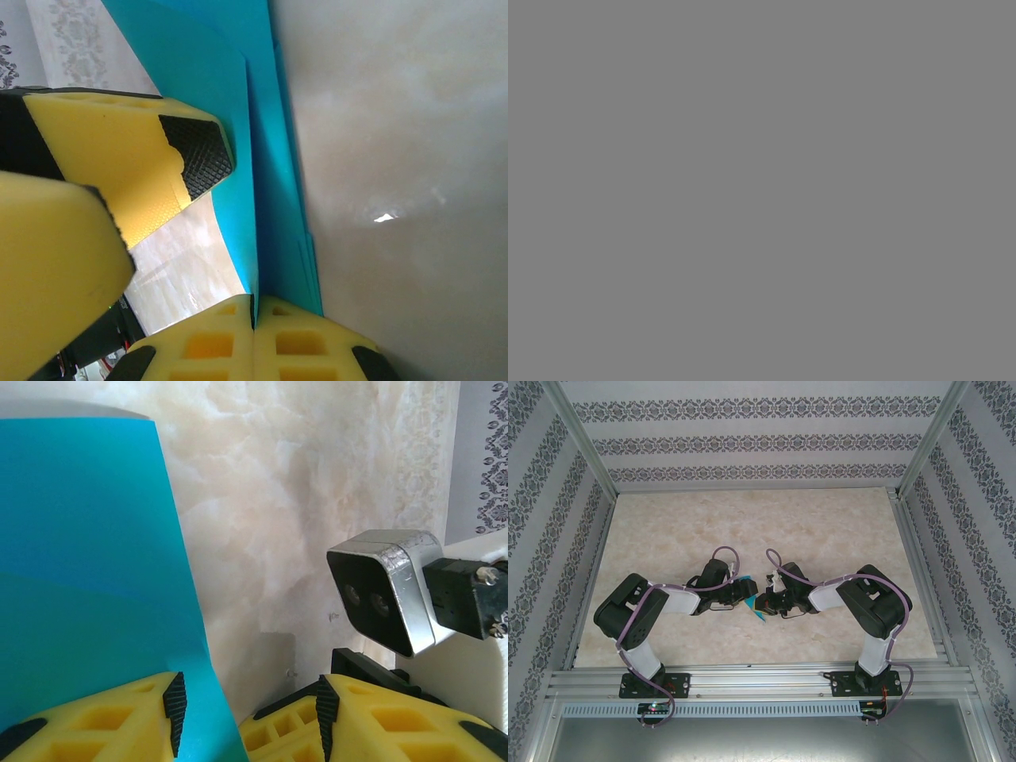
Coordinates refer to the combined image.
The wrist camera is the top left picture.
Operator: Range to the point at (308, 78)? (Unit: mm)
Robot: 61 mm.
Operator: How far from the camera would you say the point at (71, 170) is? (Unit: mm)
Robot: 72 mm.
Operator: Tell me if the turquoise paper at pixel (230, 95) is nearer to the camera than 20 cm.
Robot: Yes.
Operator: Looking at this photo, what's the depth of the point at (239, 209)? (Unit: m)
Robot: 0.089 m.
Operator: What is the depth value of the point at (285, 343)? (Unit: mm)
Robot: 71 mm.
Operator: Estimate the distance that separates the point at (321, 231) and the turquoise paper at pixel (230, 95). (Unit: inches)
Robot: 1.5 in.
